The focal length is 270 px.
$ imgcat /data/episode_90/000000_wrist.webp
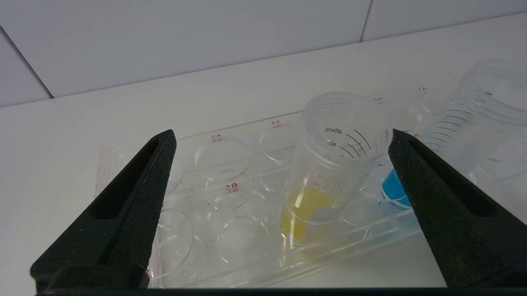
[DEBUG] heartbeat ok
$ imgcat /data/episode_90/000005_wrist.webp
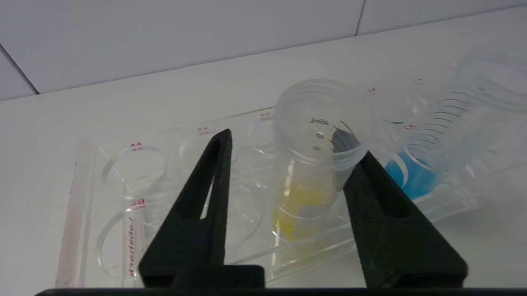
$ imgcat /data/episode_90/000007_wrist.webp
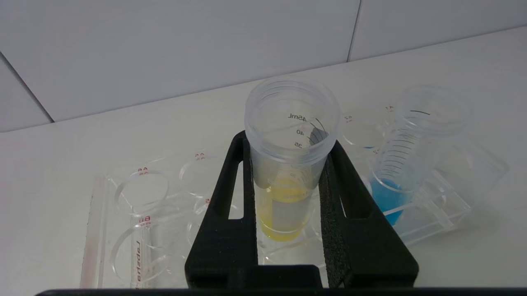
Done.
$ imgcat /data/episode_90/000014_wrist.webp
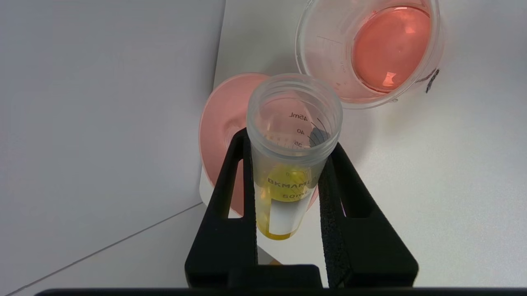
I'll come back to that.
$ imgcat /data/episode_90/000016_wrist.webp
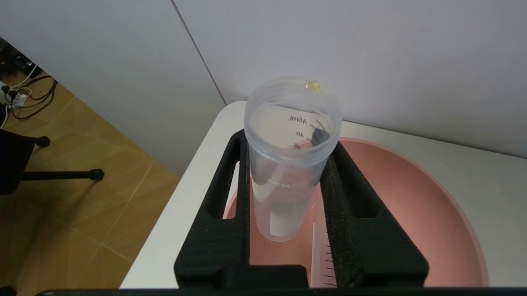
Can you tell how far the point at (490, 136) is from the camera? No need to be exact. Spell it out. Twenty-two centimetres
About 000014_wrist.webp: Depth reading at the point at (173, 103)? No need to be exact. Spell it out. Thirty-three centimetres
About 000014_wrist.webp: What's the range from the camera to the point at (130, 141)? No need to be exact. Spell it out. Thirty-one centimetres
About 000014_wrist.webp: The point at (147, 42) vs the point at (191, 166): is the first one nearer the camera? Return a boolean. True
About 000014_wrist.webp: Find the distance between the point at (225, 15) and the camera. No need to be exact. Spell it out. Thirty-three centimetres
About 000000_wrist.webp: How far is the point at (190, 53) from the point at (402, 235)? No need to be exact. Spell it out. Twenty-eight centimetres
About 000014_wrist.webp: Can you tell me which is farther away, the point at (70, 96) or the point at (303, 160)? The point at (70, 96)
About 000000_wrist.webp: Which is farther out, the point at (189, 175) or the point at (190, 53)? The point at (190, 53)
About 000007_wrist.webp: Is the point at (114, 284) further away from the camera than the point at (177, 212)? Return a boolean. False
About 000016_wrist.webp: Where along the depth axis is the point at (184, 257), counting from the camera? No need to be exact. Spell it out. Seven centimetres
